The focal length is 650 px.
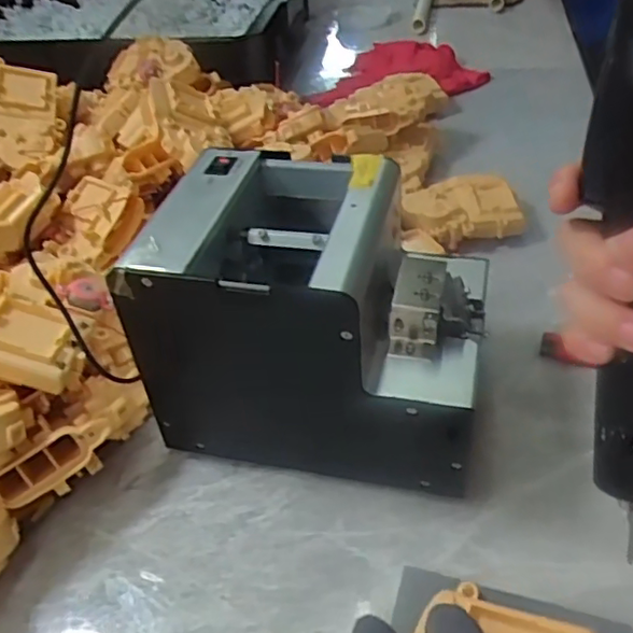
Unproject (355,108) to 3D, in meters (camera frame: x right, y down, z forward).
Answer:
(0.037, -0.196, 0.611)

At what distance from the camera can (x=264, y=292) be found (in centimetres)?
30.0

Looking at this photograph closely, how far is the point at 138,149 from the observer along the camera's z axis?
1.805ft

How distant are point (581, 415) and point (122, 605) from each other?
28.8 cm

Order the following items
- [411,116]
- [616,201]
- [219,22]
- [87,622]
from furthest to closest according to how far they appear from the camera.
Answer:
[219,22]
[411,116]
[87,622]
[616,201]

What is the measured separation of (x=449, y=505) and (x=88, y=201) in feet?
1.191

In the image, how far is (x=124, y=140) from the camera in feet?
1.939

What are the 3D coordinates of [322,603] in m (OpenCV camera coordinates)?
(0.003, 0.146, 0.331)

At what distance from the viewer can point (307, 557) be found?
350 millimetres

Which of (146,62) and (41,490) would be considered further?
(146,62)

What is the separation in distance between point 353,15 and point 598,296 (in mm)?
864

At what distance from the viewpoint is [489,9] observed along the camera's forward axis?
984 mm

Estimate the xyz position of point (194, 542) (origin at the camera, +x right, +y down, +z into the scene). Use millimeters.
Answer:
(-68, 126, 363)

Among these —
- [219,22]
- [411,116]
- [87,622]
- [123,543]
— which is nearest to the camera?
[87,622]

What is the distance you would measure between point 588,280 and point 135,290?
0.204 m

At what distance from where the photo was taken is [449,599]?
0.878ft

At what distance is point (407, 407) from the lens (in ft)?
1.059

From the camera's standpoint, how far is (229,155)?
38.6 centimetres

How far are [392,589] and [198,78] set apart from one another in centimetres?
53.4

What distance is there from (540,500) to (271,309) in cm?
19.1

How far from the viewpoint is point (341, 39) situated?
935mm

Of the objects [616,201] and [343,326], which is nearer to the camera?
[616,201]

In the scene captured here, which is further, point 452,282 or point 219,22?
point 219,22
